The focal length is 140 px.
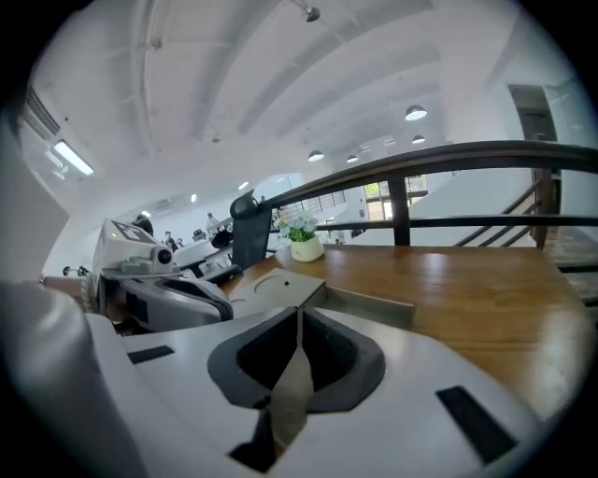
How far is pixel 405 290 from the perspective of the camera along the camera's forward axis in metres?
0.238

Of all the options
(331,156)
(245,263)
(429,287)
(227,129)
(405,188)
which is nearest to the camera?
(429,287)

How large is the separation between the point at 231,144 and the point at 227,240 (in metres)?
3.768

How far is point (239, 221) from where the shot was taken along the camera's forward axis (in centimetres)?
107.0

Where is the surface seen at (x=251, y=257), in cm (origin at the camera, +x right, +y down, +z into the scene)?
(-32.0, 12.0, 90.4)

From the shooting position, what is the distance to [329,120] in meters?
3.534

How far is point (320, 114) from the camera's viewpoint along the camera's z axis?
324.0 centimetres

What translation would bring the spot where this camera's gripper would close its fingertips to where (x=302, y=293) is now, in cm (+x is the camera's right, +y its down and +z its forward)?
(1.1, 5.2, 15.6)

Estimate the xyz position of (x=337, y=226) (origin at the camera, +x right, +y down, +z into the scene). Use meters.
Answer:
(0.177, -0.060, 0.656)

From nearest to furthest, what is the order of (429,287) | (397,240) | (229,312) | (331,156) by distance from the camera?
1. (229,312)
2. (429,287)
3. (397,240)
4. (331,156)

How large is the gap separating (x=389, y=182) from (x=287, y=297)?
0.483 metres

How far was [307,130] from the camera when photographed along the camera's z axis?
394.2 cm

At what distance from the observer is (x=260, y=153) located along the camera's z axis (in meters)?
4.231

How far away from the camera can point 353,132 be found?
13.239 ft

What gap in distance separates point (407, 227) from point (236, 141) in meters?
4.848

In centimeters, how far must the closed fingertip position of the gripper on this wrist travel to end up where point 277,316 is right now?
1.9

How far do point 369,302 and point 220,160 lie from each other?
4.846 meters

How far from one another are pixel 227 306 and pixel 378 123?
224.77 inches

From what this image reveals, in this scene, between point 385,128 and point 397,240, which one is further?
point 385,128

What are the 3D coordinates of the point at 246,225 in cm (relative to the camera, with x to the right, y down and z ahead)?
(-39.8, -10.0, 100.1)

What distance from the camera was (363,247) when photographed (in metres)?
0.478

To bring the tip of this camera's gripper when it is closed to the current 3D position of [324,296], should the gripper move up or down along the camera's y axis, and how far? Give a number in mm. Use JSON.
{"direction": "down", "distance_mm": 66}

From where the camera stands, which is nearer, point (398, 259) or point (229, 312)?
point (229, 312)

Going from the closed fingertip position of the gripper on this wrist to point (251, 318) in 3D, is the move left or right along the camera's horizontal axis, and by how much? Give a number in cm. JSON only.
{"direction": "left", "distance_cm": 2.4}

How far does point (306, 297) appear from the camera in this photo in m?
0.249

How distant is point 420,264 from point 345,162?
610.0 centimetres

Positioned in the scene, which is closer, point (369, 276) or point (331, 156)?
point (369, 276)
